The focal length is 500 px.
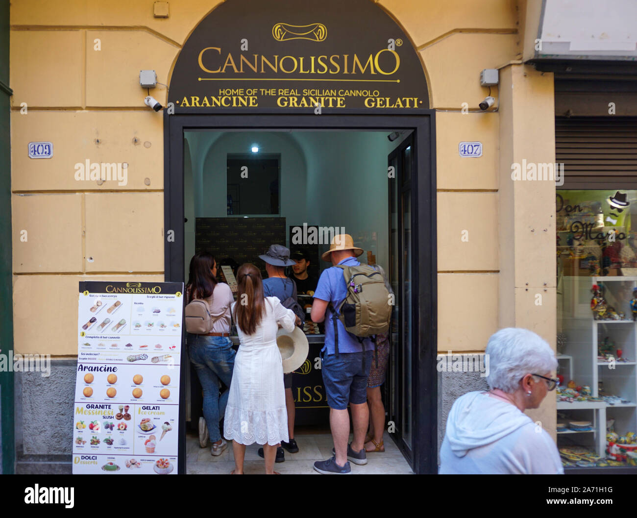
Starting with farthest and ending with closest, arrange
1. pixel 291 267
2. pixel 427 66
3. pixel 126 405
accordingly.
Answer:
pixel 291 267 → pixel 427 66 → pixel 126 405

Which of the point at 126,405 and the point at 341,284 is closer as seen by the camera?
the point at 126,405

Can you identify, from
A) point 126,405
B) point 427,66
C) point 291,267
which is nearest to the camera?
point 126,405

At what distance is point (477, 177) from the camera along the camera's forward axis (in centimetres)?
401

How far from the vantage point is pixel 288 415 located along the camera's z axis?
4531 millimetres

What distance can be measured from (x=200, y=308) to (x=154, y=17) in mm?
2327

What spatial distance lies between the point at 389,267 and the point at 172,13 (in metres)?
3.03

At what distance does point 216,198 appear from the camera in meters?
11.5

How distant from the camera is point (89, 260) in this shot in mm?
3822

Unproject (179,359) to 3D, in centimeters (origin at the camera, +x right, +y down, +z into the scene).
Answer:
(-96, 70, 345)

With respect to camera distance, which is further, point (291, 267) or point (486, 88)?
point (291, 267)

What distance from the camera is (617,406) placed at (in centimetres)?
416

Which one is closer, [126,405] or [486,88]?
[126,405]

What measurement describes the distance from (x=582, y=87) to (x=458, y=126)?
1056 mm

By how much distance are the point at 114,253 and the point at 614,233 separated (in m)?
4.13

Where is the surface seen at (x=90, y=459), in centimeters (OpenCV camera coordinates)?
(-154, 136, 338)

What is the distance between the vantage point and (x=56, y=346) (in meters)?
3.80

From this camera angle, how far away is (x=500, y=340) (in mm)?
1887

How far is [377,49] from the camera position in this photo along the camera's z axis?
4.01 meters

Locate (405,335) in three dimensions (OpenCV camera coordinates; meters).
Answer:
(0.80, 0.70, 4.56)

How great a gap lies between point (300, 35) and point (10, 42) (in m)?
2.21

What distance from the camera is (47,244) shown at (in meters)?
3.81

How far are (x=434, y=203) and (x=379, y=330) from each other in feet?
3.62
